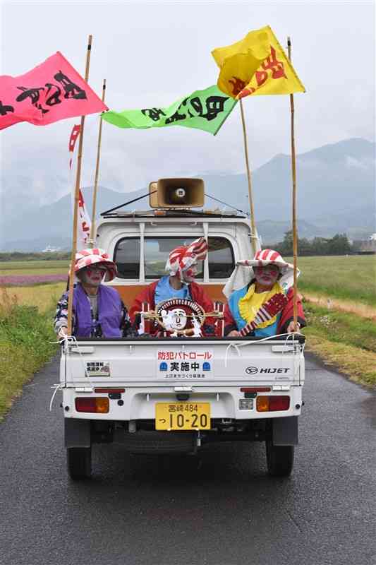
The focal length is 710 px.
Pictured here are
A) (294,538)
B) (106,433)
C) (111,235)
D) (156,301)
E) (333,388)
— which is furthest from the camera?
(333,388)

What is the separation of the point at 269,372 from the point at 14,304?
11.9 m

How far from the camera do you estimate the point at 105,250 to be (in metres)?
7.68

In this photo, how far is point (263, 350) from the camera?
485cm

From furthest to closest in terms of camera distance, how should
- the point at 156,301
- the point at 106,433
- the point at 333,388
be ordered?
the point at 333,388, the point at 156,301, the point at 106,433

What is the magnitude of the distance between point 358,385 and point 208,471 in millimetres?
4472

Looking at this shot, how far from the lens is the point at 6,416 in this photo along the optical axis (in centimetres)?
791

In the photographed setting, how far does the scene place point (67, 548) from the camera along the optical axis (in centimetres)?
414

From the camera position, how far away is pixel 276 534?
4.34m

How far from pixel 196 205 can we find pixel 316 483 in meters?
3.63

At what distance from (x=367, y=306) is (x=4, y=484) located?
17433mm

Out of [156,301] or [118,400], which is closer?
[118,400]

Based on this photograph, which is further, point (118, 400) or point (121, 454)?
point (121, 454)

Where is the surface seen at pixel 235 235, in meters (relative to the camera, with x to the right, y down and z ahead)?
(0.52, -0.51, 7.78)

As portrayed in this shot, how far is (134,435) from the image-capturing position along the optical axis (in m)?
5.07

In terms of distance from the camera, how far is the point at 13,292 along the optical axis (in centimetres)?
3141

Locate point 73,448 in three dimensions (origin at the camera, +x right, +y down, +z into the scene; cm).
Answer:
(-83, 121, 520)

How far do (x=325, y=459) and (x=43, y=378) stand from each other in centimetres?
549

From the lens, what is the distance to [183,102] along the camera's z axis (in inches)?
354

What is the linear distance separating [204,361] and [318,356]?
8.59 meters

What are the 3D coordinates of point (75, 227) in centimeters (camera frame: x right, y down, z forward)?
(-80, -39, 507)

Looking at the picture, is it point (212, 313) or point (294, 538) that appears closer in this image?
point (294, 538)

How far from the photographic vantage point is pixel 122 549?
162 inches
